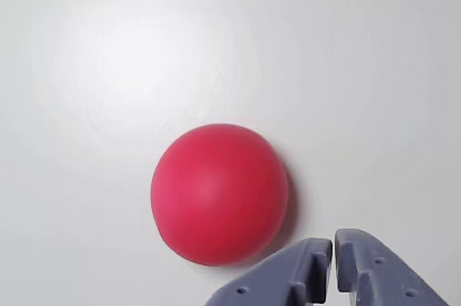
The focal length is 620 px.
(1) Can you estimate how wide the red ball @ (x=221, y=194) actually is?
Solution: 2.2 in
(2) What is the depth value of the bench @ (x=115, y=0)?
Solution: 12.0 in
